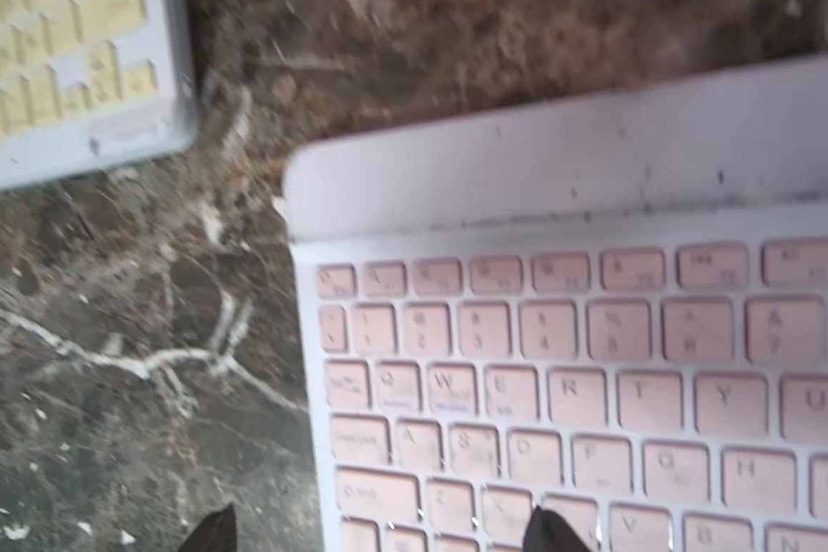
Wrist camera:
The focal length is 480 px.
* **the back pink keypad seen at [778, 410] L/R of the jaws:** right
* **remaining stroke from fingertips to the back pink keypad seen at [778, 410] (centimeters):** 2.5
